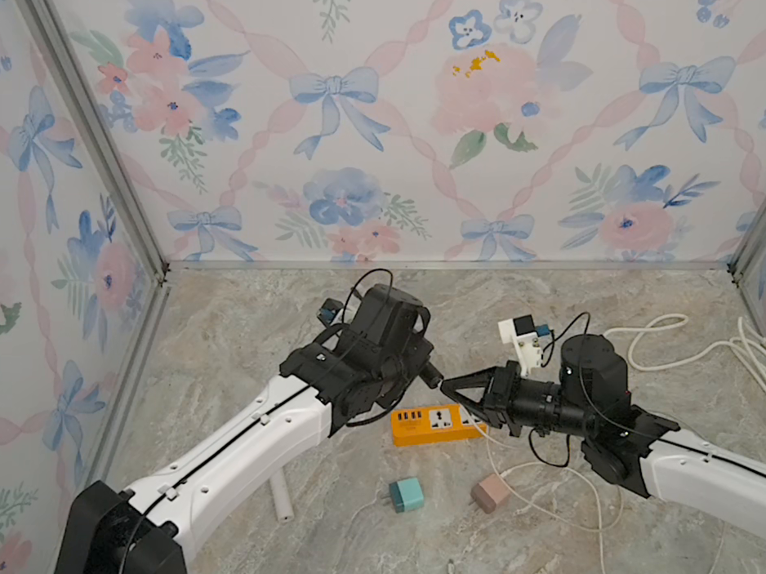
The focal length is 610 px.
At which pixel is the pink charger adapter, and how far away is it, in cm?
(487, 495), 90.6 cm
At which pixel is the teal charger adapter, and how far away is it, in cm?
(407, 494), 90.4 cm
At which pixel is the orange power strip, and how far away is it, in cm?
(440, 424), 97.3 cm
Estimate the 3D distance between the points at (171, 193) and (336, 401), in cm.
75.1
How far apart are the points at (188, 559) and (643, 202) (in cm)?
101.5
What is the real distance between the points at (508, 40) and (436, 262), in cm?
46.7
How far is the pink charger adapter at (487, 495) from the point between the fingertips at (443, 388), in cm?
21.8
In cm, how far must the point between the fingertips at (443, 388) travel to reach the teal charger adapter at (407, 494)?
20.8
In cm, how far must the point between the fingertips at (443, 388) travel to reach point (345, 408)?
23.4
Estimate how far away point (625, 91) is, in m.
0.985
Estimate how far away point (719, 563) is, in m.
0.864
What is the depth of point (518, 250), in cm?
124.6
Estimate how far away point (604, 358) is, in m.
0.646
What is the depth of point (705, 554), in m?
0.874
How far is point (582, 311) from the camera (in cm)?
116.6
